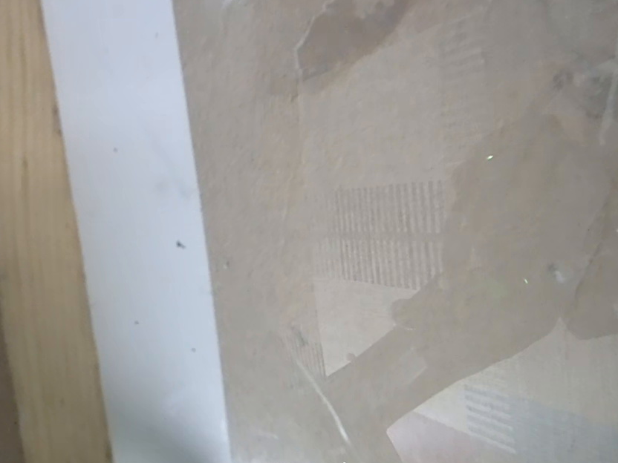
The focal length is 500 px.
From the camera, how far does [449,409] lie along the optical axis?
14.4cm

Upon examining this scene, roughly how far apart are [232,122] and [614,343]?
129mm

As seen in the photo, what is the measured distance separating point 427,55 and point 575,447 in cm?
11.1

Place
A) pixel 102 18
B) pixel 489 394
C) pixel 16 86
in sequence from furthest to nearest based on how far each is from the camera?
pixel 489 394, pixel 102 18, pixel 16 86

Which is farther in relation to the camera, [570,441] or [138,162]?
[570,441]

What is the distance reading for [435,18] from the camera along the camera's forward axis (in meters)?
0.138

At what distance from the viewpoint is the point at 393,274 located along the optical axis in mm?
133

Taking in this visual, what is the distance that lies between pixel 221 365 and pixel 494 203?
82 mm

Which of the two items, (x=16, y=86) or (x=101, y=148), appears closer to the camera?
(x=16, y=86)

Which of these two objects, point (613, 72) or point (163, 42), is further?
point (613, 72)

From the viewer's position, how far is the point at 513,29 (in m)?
0.151

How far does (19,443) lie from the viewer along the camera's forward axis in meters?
0.084

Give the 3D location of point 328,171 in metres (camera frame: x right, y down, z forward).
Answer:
(0.003, -0.013, 0.122)

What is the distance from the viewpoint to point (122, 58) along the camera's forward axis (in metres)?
0.094

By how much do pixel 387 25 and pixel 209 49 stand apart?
4.5cm

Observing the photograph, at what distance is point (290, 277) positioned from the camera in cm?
11.7

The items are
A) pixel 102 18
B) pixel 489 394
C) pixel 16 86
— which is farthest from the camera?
pixel 489 394

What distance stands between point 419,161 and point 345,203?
0.023 metres

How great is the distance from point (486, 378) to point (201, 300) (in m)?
0.083

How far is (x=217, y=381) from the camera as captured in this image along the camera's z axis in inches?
4.23

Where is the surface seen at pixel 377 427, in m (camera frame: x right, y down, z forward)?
(0.015, 0.045, 0.132)

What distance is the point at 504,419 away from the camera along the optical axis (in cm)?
15.5

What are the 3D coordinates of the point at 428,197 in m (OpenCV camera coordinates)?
(0.026, -0.007, 0.138)
